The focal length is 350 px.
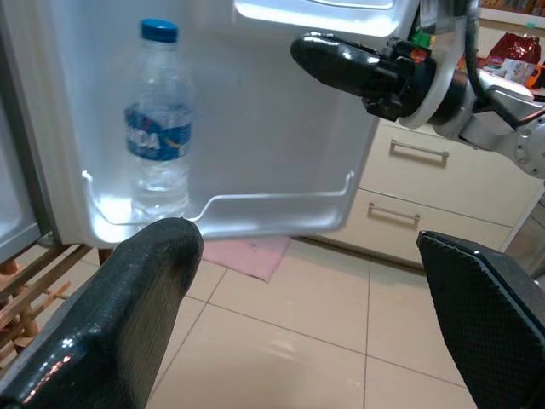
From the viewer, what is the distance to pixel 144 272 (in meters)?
0.067

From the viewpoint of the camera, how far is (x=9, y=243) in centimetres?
37.7

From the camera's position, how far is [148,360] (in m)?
0.068

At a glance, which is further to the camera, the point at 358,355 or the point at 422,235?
the point at 358,355

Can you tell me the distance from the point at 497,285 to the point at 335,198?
13.93 inches

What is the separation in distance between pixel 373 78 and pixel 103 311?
27.5 cm

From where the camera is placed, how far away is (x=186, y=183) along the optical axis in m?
0.350

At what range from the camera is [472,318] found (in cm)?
7.5

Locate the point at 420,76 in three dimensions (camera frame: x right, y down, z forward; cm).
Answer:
(11.3, -10.1, 27.2)

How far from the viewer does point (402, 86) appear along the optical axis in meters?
0.277

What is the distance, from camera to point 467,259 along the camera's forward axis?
0.256 feet

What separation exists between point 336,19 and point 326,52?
49 millimetres

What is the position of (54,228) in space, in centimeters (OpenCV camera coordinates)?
(-24.4, 2.6, 37.9)

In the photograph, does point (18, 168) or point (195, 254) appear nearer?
point (195, 254)

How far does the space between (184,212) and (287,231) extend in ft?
0.405

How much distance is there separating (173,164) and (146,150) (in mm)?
27

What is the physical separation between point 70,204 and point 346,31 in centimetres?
30.5

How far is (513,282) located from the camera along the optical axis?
2.71 inches

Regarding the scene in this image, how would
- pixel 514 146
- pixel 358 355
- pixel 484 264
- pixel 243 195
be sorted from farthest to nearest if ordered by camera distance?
pixel 358 355, pixel 243 195, pixel 514 146, pixel 484 264

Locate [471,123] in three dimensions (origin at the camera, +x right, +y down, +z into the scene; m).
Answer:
(0.165, -0.069, 0.293)

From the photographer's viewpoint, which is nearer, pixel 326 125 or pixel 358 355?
pixel 326 125

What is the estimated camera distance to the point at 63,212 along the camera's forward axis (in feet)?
1.161

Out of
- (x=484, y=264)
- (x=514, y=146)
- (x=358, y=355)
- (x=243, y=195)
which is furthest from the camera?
(x=358, y=355)
